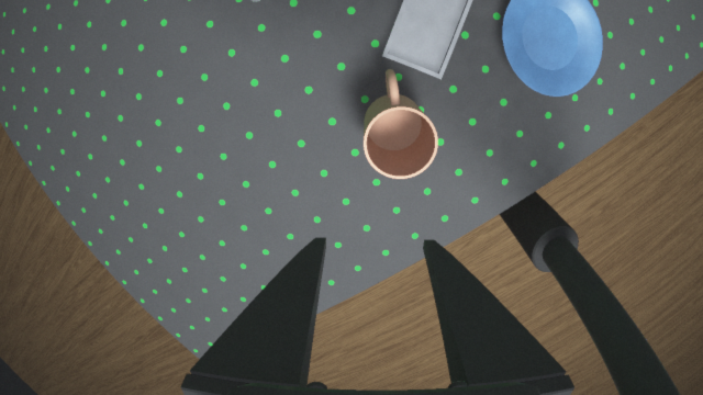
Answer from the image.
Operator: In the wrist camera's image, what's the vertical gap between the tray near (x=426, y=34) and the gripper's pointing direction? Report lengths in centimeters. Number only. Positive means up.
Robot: 10
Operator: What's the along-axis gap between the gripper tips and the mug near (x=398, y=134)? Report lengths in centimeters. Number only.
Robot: 32
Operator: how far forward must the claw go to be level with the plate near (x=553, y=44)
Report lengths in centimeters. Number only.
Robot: 32
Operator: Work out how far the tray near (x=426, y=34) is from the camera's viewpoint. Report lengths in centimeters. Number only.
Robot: 41
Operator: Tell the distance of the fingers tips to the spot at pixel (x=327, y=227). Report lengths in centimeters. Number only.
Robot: 37
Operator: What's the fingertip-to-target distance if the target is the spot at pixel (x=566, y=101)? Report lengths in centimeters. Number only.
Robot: 44
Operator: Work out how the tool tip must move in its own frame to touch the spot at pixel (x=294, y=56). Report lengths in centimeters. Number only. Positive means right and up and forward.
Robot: -9, 7, 33
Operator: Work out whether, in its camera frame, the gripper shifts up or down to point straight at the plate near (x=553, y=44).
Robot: up
